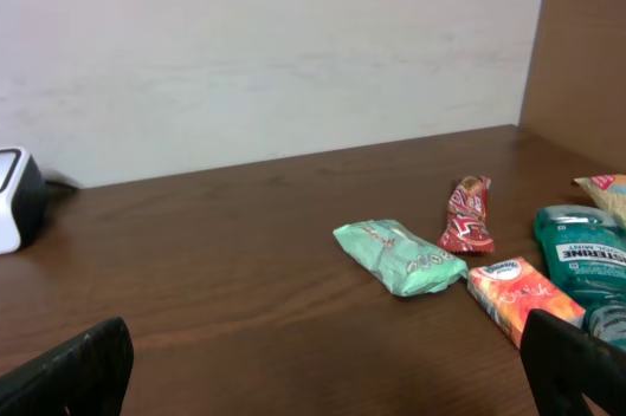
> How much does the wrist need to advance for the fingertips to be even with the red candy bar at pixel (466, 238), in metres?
Still 0.256 metres.
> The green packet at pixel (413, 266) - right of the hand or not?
Yes.
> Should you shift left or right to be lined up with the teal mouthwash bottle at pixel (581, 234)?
Going by the photo, right.
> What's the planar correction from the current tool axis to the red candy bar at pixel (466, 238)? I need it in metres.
To center the red candy bar at pixel (466, 238) on the tool axis, the gripper moves 0.141 metres to the right and 0.107 metres down.
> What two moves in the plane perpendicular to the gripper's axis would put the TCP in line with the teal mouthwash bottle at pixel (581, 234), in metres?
Move 0.236 metres to the right and 0.092 metres down.
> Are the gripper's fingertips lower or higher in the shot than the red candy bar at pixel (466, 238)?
In the shot, the gripper's fingertips appear lower than the red candy bar at pixel (466, 238).
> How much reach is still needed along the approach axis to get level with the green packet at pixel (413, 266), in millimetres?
Roughly 204 millimetres ahead of the tips.
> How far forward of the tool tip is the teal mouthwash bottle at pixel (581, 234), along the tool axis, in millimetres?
236 millimetres or so.
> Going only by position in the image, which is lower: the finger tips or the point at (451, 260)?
In the image, the finger tips appear lower than the point at (451, 260).
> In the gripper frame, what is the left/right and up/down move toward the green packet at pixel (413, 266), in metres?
The in-plane displacement from the gripper axis to the green packet at pixel (413, 266) amounts to 0.078 metres to the right and 0.105 metres down.
